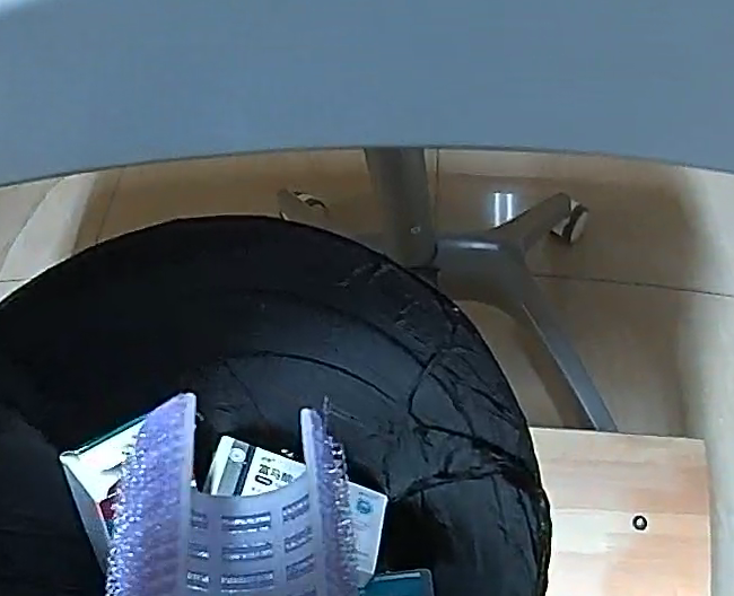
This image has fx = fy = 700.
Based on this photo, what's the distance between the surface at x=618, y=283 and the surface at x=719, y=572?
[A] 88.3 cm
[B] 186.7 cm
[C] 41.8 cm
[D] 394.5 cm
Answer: C
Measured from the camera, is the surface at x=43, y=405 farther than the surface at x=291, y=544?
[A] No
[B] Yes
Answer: B
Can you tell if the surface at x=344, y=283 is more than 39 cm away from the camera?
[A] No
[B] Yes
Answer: A
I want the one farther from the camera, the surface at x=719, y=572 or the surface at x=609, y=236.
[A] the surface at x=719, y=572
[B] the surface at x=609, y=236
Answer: B
